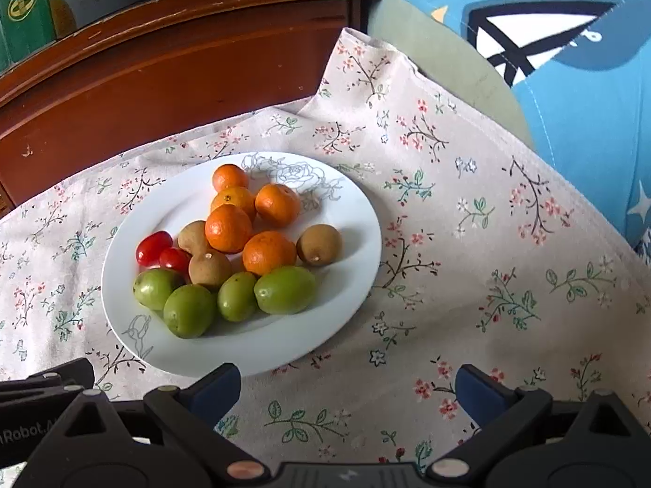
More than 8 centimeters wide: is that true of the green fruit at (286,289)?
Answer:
No.
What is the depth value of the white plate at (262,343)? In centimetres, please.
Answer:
Approximately 19.1 centimeters.
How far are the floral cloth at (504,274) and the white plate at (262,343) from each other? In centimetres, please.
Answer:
Around 15.7 centimeters, point to point.
